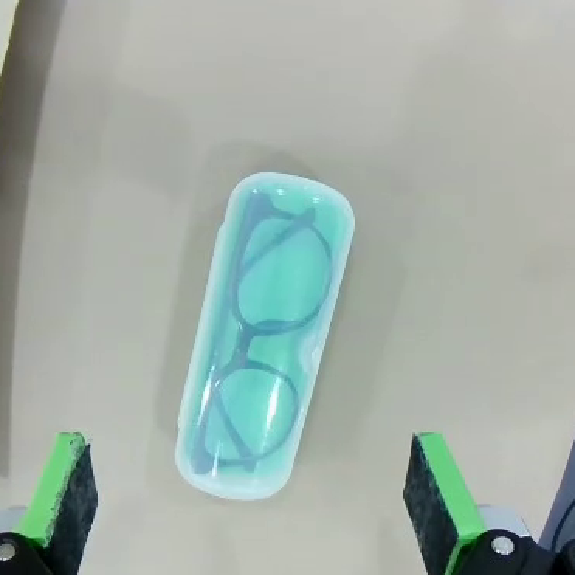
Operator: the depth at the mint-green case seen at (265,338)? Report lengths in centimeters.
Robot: 26.3
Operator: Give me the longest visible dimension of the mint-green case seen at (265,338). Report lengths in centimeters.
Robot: 16.2
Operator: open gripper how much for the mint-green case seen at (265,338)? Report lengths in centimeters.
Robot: 6.2
